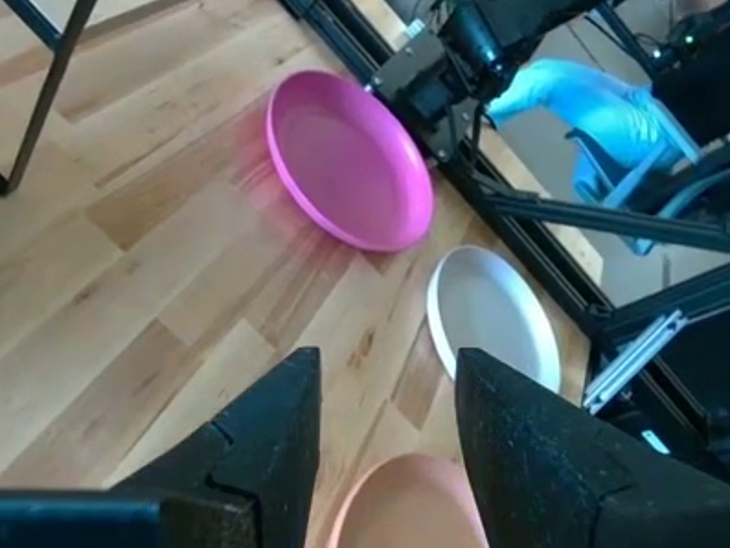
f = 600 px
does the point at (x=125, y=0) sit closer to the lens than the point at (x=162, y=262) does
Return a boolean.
True
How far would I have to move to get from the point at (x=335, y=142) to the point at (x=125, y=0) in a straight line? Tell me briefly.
Around 32.3cm.
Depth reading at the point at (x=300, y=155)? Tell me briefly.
The point at (x=300, y=155) sits about 55.1cm away.
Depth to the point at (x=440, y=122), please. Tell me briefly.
About 69.4cm from the camera.
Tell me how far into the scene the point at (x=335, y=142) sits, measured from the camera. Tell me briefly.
Approximately 59.7cm.
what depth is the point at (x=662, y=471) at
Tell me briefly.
Roughly 6.5cm.
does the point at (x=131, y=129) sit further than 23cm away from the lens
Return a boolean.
True
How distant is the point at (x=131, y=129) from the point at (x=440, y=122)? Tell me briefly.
Around 37.1cm, point to point.
